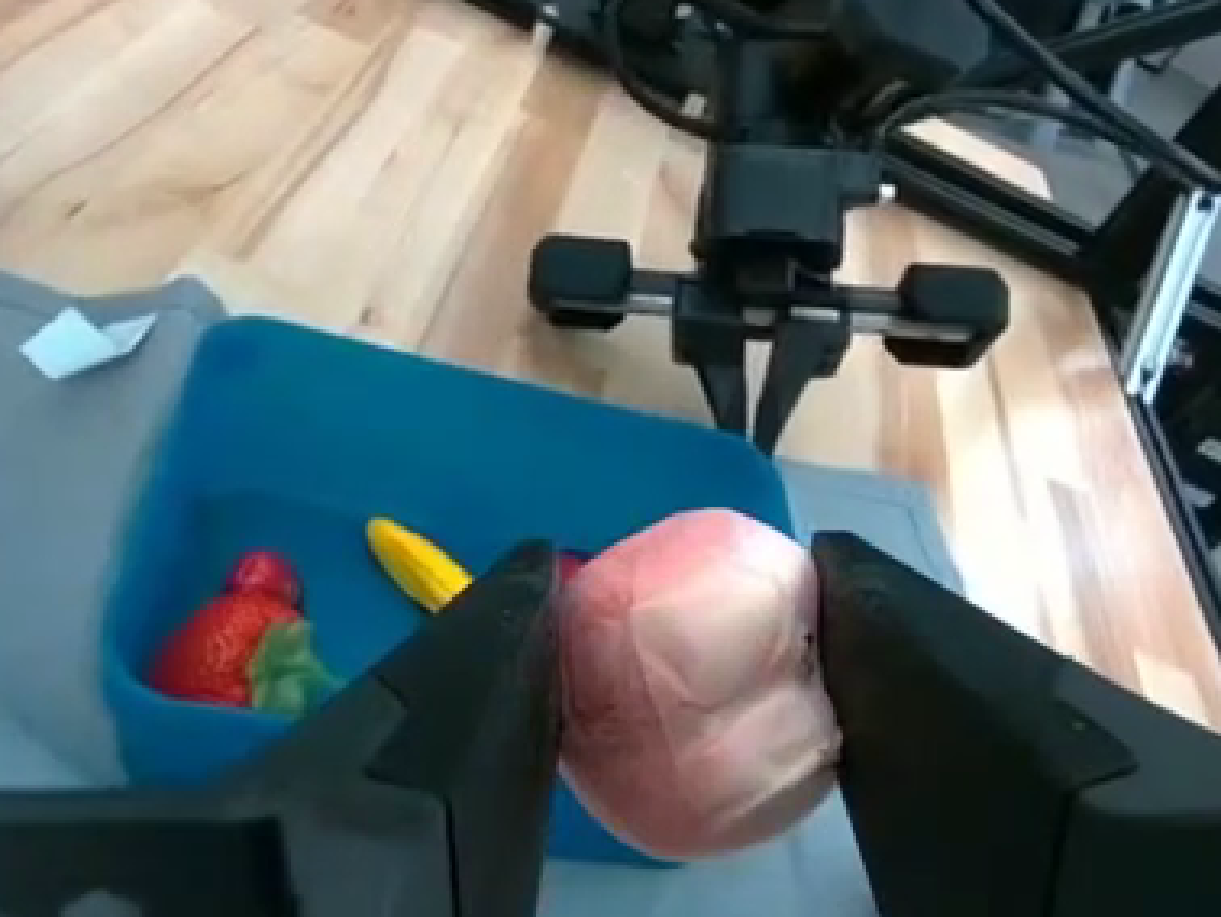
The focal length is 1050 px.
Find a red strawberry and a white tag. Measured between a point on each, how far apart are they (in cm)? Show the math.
Red strawberry: pixel (263, 573), depth ≈ 32.0 cm
White tag: pixel (69, 347), depth ≈ 35.6 cm
Offset in the image plane ≈ 10.5 cm
Depth offset = 35.6 - 32.0 = 3.6 cm
Straight-line distance = sqrt(offset in the image plane^2 + depth offset^2) = sqrt(10.5^2 + 3.6^2) = 11.1 cm
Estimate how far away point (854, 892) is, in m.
0.329
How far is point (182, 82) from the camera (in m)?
0.494
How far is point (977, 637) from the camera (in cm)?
7.9
